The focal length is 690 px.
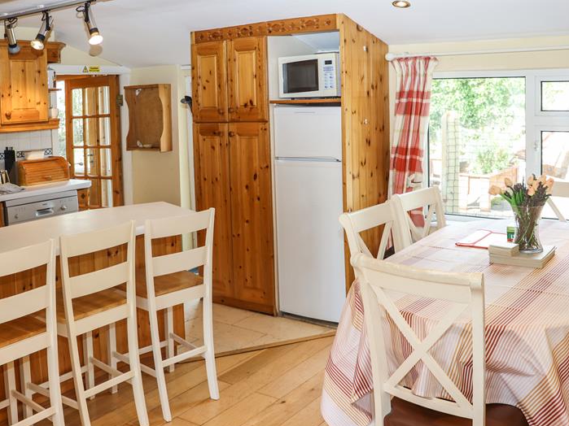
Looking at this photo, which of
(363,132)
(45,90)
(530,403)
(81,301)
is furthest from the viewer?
(45,90)

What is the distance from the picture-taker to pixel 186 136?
616 centimetres

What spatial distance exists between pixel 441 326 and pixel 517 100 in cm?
290

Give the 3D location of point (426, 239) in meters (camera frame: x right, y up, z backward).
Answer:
(0.71, -0.13, -3.45)

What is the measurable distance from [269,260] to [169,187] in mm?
1791

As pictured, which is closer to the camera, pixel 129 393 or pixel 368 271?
pixel 368 271

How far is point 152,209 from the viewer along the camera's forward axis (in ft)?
12.7

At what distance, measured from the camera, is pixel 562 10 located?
390cm

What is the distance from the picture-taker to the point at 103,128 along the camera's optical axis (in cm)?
663

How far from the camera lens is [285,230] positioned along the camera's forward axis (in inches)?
188

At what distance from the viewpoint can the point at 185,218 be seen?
3.28m

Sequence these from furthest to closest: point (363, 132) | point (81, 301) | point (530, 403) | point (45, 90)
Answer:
point (45, 90)
point (363, 132)
point (81, 301)
point (530, 403)

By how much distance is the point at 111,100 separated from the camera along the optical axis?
647 centimetres

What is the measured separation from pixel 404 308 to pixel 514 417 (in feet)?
1.64

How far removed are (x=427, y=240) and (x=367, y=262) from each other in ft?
3.99

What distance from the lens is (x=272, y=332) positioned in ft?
14.9

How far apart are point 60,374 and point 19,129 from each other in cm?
252

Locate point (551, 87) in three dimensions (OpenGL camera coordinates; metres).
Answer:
(1.72, 0.81, -4.48)

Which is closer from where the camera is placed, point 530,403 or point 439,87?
point 530,403

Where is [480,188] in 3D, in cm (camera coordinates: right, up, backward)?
(138, 18, -489)

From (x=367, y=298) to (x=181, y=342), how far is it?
1.70 metres

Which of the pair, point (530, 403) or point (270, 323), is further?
point (270, 323)

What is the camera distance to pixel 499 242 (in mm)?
3204
